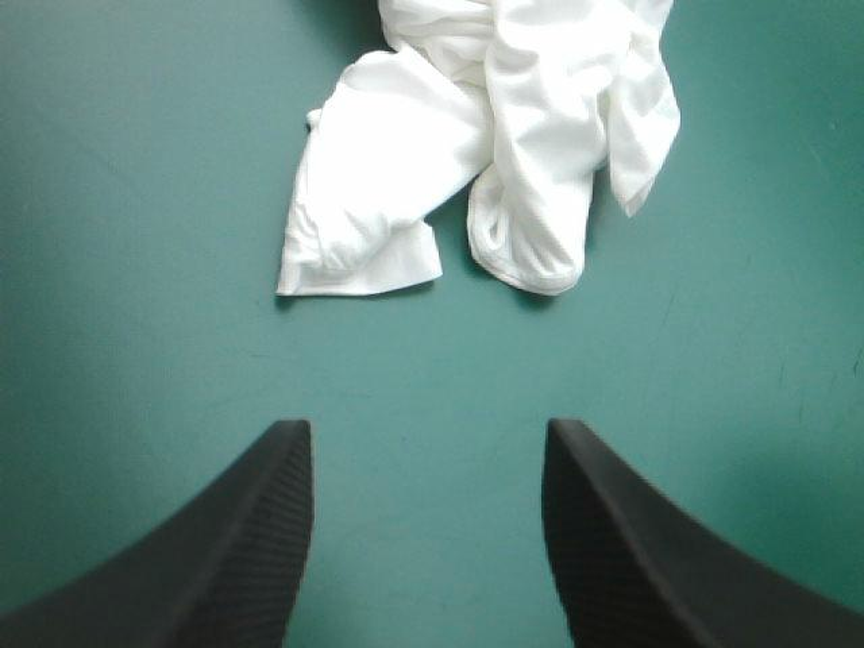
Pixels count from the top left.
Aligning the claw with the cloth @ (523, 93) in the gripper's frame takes 0.04 m to the right and 0.05 m up.
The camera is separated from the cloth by 0.30 m.
